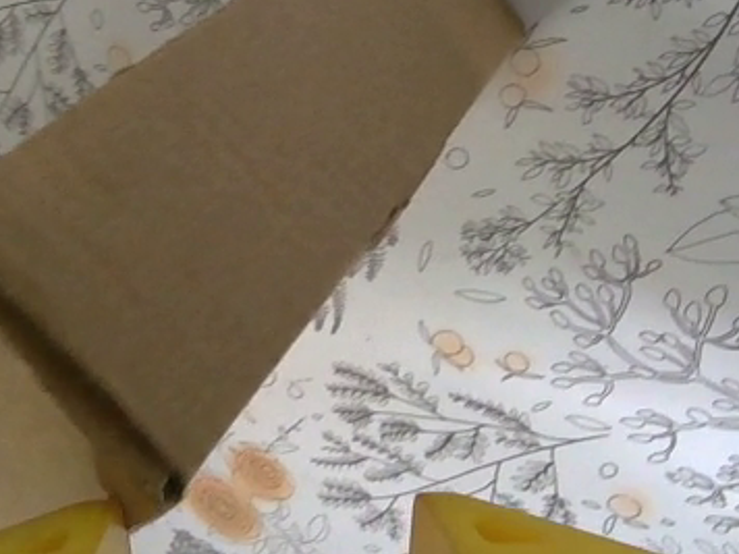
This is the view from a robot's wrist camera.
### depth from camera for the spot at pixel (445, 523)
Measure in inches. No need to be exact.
3 inches

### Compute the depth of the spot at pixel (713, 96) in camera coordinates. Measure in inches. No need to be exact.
7 inches

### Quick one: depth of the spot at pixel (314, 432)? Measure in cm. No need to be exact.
30 centimetres

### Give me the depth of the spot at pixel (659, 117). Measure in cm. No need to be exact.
18 centimetres

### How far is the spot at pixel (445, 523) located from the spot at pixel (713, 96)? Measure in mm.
130 millimetres

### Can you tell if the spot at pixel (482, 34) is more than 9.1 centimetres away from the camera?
Yep

